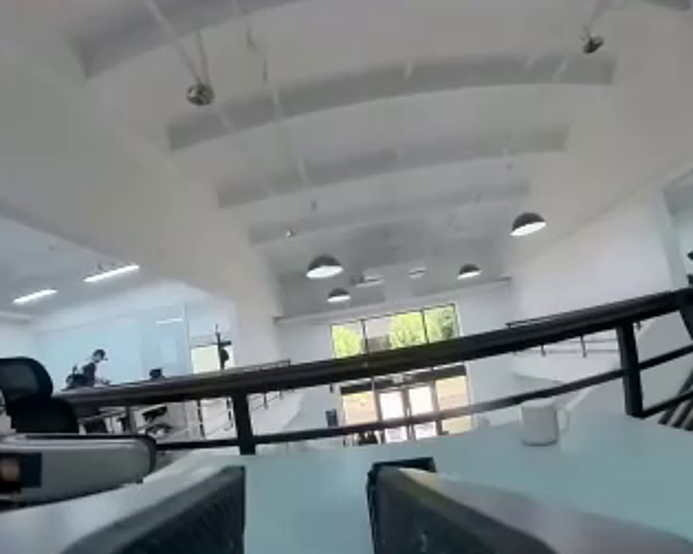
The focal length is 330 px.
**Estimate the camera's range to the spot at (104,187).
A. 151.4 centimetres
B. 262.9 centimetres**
B

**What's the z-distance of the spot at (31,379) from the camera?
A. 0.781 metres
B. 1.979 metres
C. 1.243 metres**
A

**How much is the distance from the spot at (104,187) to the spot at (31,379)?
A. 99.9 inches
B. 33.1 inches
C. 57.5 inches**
A

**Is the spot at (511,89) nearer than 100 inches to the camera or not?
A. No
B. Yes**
A

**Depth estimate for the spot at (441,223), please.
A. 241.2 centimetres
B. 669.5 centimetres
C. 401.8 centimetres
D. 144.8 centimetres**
B

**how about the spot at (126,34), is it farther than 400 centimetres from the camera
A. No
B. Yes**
A

